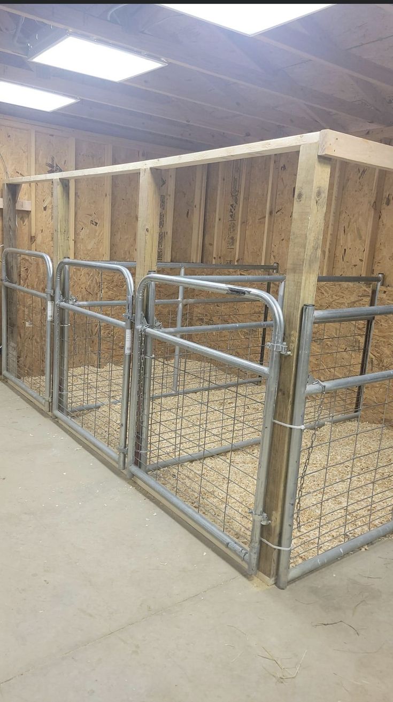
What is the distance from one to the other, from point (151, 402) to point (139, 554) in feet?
4.67

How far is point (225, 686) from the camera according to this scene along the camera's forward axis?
1.61m

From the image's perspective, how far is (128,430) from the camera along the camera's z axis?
2973 millimetres

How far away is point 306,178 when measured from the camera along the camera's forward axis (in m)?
1.87

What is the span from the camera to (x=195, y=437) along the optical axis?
364 cm

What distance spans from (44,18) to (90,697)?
283 centimetres

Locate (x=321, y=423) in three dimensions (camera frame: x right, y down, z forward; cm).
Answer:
(99, 58, 399)

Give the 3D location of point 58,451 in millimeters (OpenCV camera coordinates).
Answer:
(-896, 655, 3252)

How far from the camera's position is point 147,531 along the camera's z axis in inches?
96.6

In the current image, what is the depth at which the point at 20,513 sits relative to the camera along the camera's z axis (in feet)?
8.29

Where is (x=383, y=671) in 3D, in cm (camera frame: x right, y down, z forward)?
(64, 109, 171)

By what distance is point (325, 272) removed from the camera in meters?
4.47

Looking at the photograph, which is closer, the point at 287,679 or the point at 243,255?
the point at 287,679

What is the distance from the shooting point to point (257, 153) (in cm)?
207

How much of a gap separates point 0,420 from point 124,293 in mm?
2198

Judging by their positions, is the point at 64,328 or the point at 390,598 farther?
the point at 64,328

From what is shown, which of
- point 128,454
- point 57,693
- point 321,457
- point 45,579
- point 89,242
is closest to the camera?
point 57,693

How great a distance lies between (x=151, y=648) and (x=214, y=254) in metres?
4.41

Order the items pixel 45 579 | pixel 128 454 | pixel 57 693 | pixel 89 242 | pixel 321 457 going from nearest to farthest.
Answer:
1. pixel 57 693
2. pixel 45 579
3. pixel 128 454
4. pixel 321 457
5. pixel 89 242

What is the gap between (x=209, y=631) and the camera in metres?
1.84

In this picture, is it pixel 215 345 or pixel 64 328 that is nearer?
pixel 64 328

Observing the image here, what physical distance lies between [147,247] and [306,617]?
6.48 feet

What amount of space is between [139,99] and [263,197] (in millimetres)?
1666
